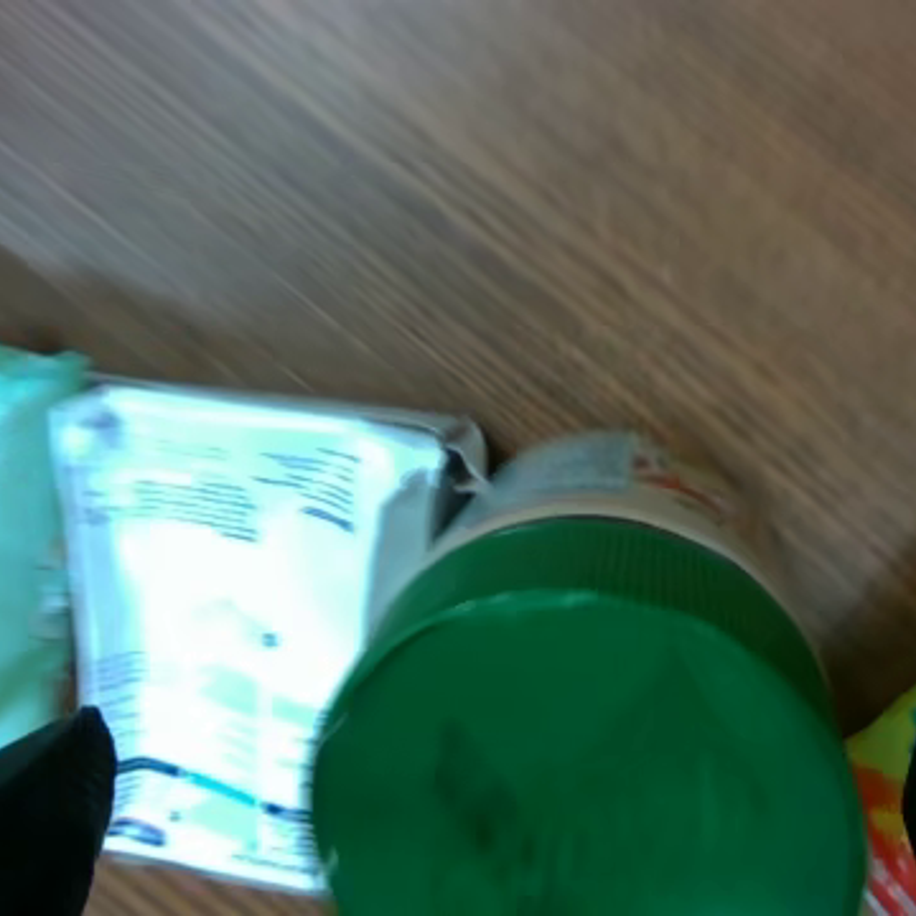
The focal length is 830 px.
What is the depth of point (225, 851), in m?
0.183
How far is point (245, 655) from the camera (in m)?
0.167
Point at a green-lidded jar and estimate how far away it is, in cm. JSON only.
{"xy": [581, 764], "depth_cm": 9.3}
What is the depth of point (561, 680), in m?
0.091
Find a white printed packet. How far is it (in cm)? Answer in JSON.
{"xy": [258, 507], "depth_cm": 15.6}
